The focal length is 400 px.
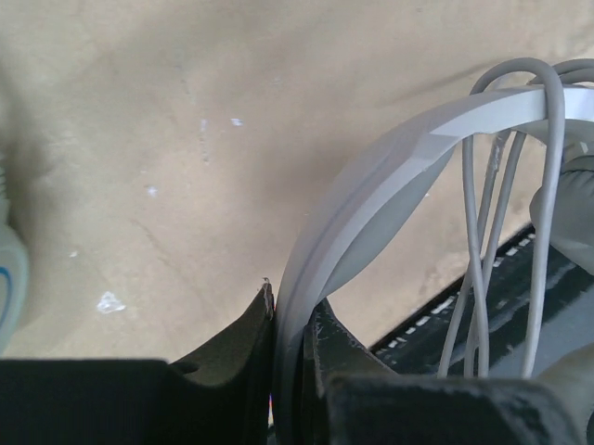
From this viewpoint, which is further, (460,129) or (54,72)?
(54,72)

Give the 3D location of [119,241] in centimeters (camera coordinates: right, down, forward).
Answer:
(-11.7, 1.3, 26.9)

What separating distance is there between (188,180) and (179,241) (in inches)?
1.72

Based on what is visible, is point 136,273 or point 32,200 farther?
point 136,273

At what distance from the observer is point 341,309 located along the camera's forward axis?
0.340m

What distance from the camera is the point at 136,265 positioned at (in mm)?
277

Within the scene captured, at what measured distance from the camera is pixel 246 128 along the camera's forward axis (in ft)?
0.887

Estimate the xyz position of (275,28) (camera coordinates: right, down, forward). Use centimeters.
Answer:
(-1.4, -12.4, 25.6)

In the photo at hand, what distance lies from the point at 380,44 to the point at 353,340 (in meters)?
0.244

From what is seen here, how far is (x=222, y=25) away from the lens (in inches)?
9.73

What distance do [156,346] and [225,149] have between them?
0.155 m

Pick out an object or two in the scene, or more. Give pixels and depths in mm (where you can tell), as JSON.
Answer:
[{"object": "headband", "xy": [383, 177], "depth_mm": 101}, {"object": "cable", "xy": [550, 184]}]

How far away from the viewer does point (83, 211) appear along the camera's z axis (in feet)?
0.843

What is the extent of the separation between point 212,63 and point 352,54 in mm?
96

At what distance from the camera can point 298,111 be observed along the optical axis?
0.909ft

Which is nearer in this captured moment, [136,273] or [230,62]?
[230,62]

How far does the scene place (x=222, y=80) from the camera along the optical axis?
25.7 centimetres

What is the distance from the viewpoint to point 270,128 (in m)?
0.275
